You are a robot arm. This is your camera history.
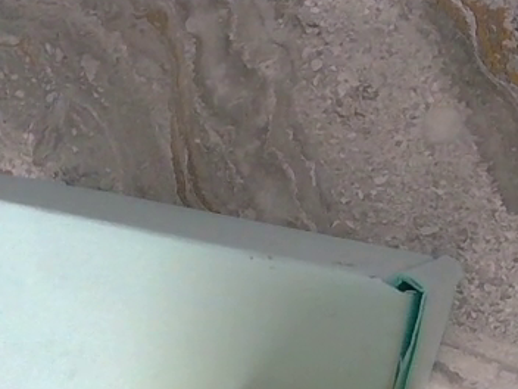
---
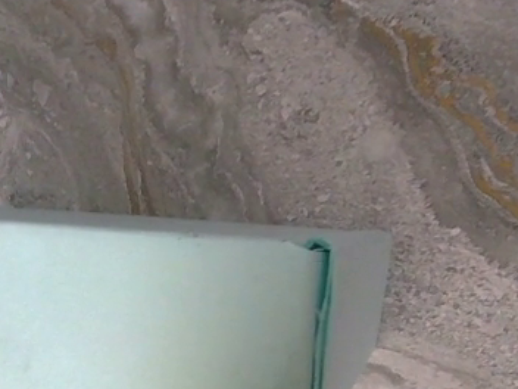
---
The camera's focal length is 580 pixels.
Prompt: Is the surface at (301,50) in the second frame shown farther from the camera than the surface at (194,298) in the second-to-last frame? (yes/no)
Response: yes

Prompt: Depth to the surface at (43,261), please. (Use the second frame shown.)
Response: 11.5 cm

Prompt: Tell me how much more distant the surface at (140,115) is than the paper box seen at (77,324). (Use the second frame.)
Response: 11.6 cm

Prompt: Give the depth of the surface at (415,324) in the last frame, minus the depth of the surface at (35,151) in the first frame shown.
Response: -4.9 cm

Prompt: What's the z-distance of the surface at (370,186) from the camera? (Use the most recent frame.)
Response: 19.9 cm

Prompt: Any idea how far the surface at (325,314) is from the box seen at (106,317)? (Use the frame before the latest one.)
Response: 4.1 cm

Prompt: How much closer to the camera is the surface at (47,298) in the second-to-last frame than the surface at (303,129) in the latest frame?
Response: 9.8 cm

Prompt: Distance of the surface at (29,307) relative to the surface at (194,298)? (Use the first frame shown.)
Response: 3.5 cm

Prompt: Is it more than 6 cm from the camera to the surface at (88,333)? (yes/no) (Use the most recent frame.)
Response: yes

